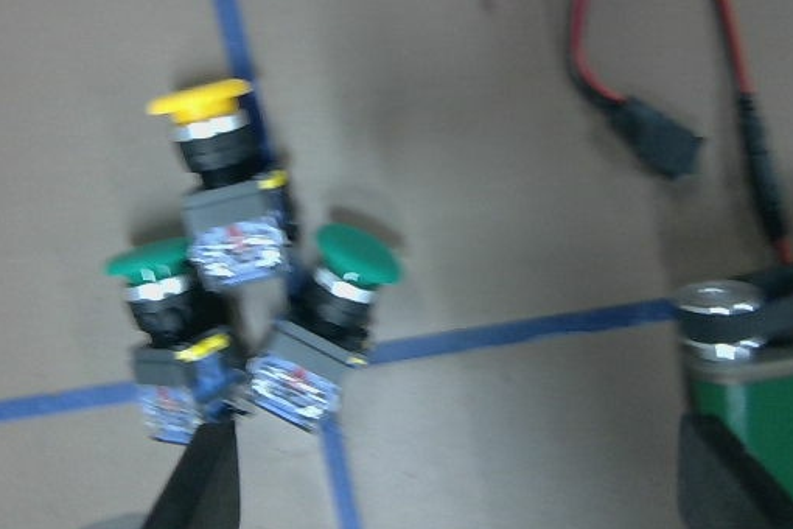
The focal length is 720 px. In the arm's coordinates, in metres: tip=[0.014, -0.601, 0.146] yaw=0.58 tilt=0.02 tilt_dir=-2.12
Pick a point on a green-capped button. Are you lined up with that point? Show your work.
Green-capped button: at (363, 262)
Where the gripper would land: (432, 265)
Error right in the picture ≈ -0.027 m
Error up in the picture ≈ 0.009 m
Picture right, in the arm's axes = (cos(yaw), sin(yaw)) = (cos(0.58), sin(0.58)) = (0.836, 0.548)
Picture up, in the arm's axes = (-sin(yaw), cos(yaw)) = (-0.548, 0.836)
Move = error right × picture right + error up × picture up = -0.027 × (0.836, 0.548) + 0.009 × (-0.548, 0.836) = (-0.028, -0.007) m
Goal = tip + move = (0.014, -0.601) + (-0.028, -0.007) = (-0.014, -0.608) m
Distance to move = √((-0.028)² + (-0.007)²) = 0.029 m
Lined up (within 0.02 m)? 0.029 ≥ 0.02, so no
